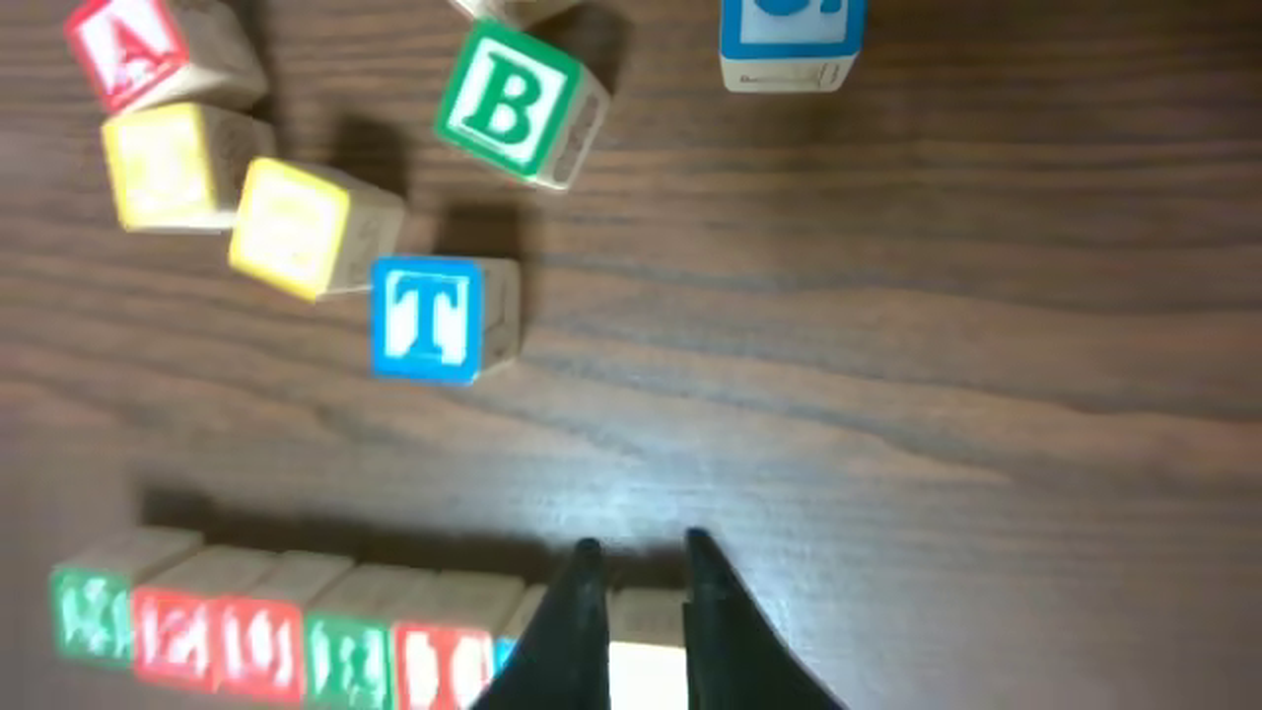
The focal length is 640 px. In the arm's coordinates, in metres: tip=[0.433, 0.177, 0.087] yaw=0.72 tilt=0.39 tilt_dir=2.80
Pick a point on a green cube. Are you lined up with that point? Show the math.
Green cube: at (93, 580)
Going straight down, the gripper lands at: (688, 441)
Offset right in the image: about -0.184 m
Offset up in the image: about -0.047 m
Image right, in the arm's axes = (cos(yaw), sin(yaw)) = (cos(0.72), sin(0.72)) = (0.752, 0.659)
Image up, in the arm's axes = (-sin(yaw), cos(yaw)) = (-0.659, 0.752)
Move = offset right * image right + offset up * image up = -0.184 * (0.752, 0.659) + (-0.047) * (-0.659, 0.752) = (-0.107, -0.157) m
New position = tip + move = (0.433, 0.177) + (-0.107, -0.157) = (0.326, 0.020) m
Length of the move = sqrt((-0.107)^2 + (-0.157)^2) = 0.190 m
Lined up (within 0.02 m)? 0.190 >= 0.02, so no
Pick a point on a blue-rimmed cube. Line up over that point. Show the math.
Blue-rimmed cube: at (791, 40)
Going straight down, the gripper lands at: (688, 441)
Offset right in the image: about 0.024 m
Offset up in the image: about 0.099 m
Image right, in the arm's axes = (cos(yaw), sin(yaw)) = (cos(0.72), sin(0.72)) = (0.752, 0.659)
Image up, in the arm's axes = (-sin(yaw), cos(yaw)) = (-0.659, 0.752)
Move = offset right * image right + offset up * image up = 0.024 * (0.752, 0.659) + 0.099 * (-0.659, 0.752) = (-0.047, 0.090) m
New position = tip + move = (0.433, 0.177) + (-0.047, 0.090) = (0.386, 0.267) m
Length of the move = sqrt((-0.047)^2 + 0.090^2) = 0.102 m
Already lined up (within 0.02 m)? 0.102 >= 0.02, so no
